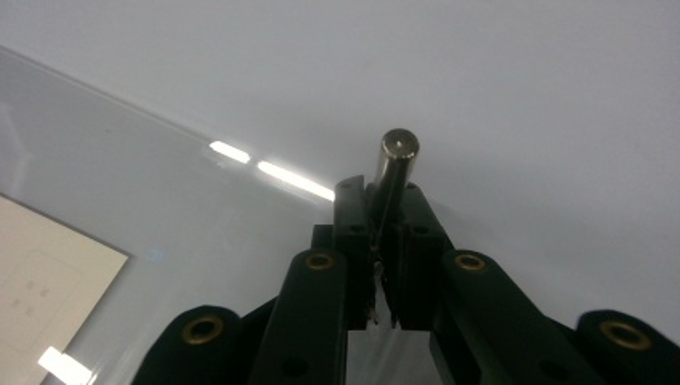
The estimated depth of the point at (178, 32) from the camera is 174 millimetres.
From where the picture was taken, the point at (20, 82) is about 162 millimetres away.
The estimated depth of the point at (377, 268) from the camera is 89 millimetres.
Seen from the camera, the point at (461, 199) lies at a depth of 126 millimetres.
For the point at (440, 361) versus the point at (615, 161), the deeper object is the point at (615, 161).
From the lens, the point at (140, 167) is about 138 millimetres away.
